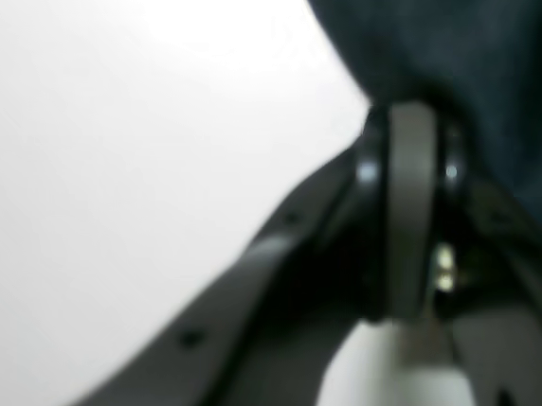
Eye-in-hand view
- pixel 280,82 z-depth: 135 mm
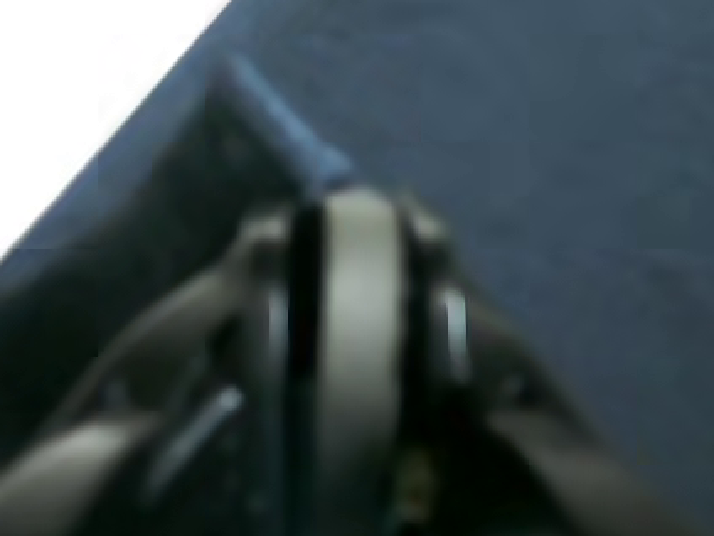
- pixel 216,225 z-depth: 255 mm
